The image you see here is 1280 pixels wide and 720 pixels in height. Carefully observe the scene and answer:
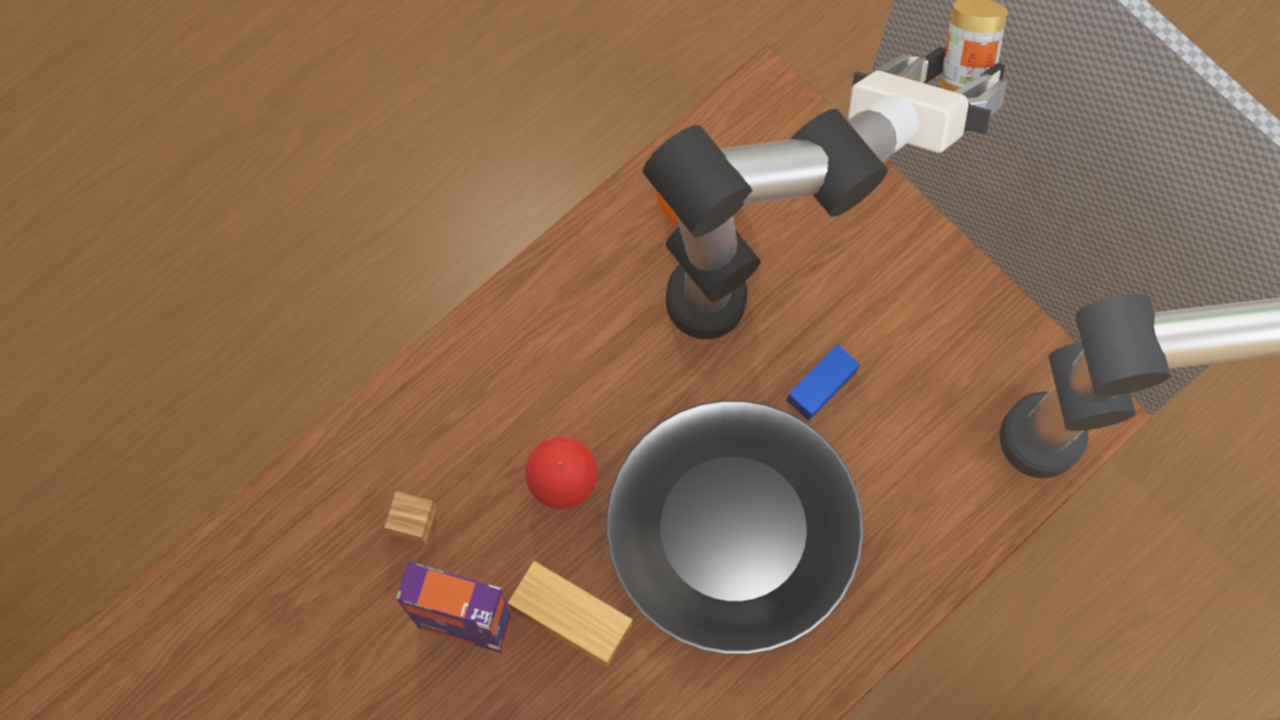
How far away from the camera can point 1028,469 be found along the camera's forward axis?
1.646 metres

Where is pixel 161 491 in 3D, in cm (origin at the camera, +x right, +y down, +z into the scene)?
(-68.2, 18.7, 248.3)

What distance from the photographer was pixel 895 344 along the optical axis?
170.4 centimetres

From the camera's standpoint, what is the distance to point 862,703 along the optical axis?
241.1 cm

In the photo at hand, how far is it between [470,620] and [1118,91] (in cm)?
89.0

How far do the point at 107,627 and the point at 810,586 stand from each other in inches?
25.72

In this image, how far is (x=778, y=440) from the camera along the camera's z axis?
1.661 m

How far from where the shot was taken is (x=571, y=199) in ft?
8.595

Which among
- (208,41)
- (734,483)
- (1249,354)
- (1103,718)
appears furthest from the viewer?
(208,41)

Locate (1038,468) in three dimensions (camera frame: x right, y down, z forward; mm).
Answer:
(374, 102, 1636)

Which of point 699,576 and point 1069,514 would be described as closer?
point 699,576

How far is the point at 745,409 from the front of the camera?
1662 millimetres

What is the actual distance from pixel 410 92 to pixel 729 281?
123.4 cm

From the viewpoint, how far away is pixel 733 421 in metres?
1.663

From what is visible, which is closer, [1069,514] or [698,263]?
[698,263]

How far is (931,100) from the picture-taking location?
4.892 ft

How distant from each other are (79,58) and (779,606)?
1.605m
